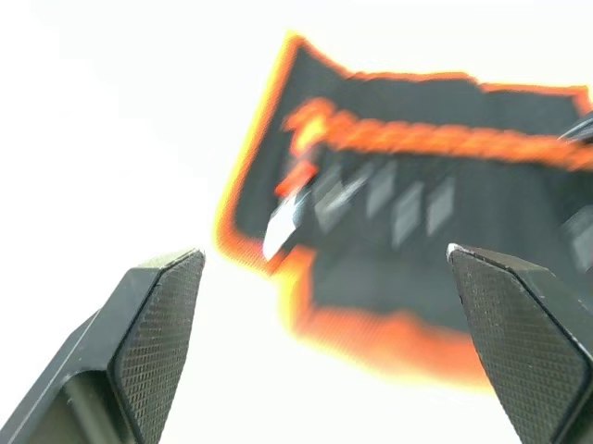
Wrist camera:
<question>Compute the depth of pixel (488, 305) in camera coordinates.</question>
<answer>Roughly 8.5 cm.</answer>
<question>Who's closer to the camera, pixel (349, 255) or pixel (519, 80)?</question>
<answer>Pixel (349, 255).</answer>
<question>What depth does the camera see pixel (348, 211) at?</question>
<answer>Roughly 18.7 cm.</answer>
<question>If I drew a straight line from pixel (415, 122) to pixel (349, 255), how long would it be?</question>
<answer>Roughly 9.7 cm.</answer>
